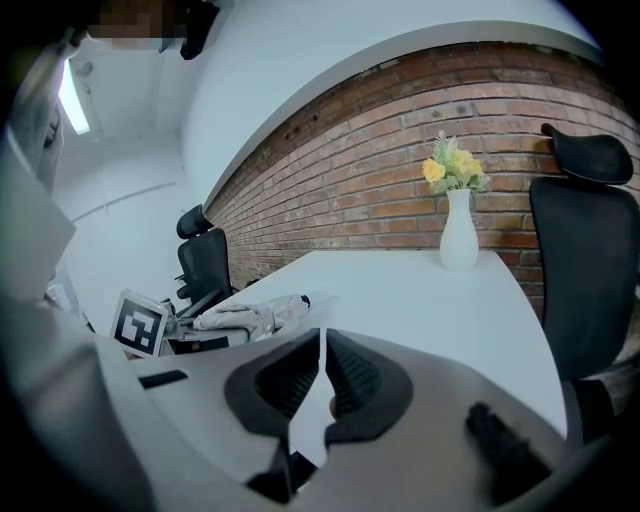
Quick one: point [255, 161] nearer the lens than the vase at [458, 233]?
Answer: no
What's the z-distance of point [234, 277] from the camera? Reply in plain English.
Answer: Estimated at 225.0 cm.
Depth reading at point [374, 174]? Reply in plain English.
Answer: Close to 50.7 cm.
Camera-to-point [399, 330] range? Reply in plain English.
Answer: Around 23.1 cm.
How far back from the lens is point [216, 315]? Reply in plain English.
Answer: About 19.8 cm.
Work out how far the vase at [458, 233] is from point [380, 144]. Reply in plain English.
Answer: The distance is about 39.5 cm.
